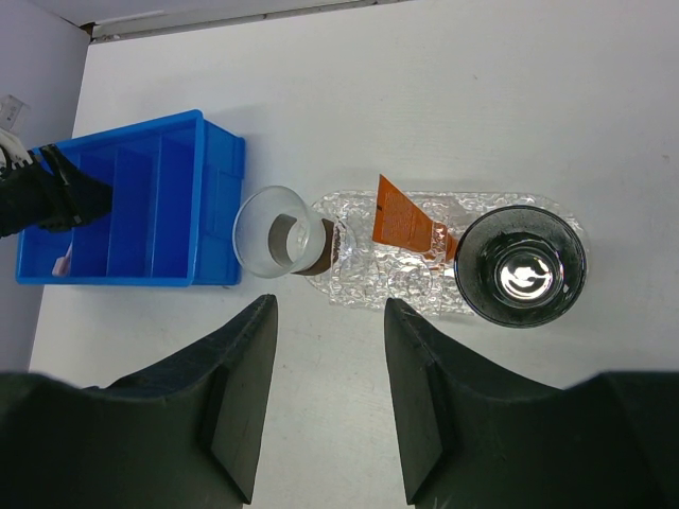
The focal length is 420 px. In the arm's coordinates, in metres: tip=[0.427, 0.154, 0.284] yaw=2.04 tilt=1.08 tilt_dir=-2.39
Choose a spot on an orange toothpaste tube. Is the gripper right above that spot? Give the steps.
Orange toothpaste tube: at (404, 227)
Where the gripper would land: (463, 310)
Offset right in the image ≈ -0.019 m
Offset up in the image ≈ 0.059 m
Image right, in the arm's axes = (cos(yaw), sin(yaw)) = (cos(2.04), sin(2.04)) = (-0.452, 0.892)
Image up, in the arm's axes = (-sin(yaw), cos(yaw)) = (-0.892, -0.452)
Move = offset right · image right + offset up · image up = -0.019 · (-0.452, 0.892) + 0.059 · (-0.892, -0.452) = (-0.044, -0.044) m
Goal = tip + move = (0.427, 0.154) + (-0.044, -0.044) = (0.383, 0.110) m
Distance to move = √((-0.044)² + (-0.044)²) = 0.062 m
Lined up (within 0.02 m)? 0.062 ≥ 0.02, so no
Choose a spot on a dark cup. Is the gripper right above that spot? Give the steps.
Dark cup: at (520, 257)
Where the gripper would land: (463, 310)
Offset right in the image ≈ 0.054 m
Offset up in the image ≈ 0.043 m
Image right, in the arm's axes = (cos(yaw), sin(yaw)) = (cos(2.04), sin(2.04)) = (-0.452, 0.892)
Image up, in the arm's axes = (-sin(yaw), cos(yaw)) = (-0.892, -0.452)
Move = offset right · image right + offset up · image up = 0.054 · (-0.452, 0.892) + 0.043 · (-0.892, -0.452) = (-0.063, 0.029) m
Goal = tip + move = (0.427, 0.154) + (-0.063, 0.029) = (0.364, 0.183) m
Distance to move = √((-0.063)² + 0.029²) = 0.069 m
Lined up (within 0.02 m)? 0.069 ≥ 0.02, so no
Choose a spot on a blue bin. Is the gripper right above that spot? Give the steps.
Blue bin: at (173, 169)
Where the gripper would land: (463, 310)
Offset right in the image ≈ -0.340 m
Offset up in the image ≈ 0.175 m
Image right, in the arm's axes = (cos(yaw), sin(yaw)) = (cos(2.04), sin(2.04)) = (-0.452, 0.892)
Image up, in the arm's axes = (-sin(yaw), cos(yaw)) = (-0.892, -0.452)
Move = offset right · image right + offset up · image up = -0.340 · (-0.452, 0.892) + 0.175 · (-0.892, -0.452) = (-0.002, -0.382) m
Goal = tip + move = (0.427, 0.154) + (-0.002, -0.382) = (0.425, -0.228) m
Distance to move = √((-0.002)² + (-0.382)²) = 0.382 m
Lined up (within 0.02 m)? 0.382 ≥ 0.02, so no
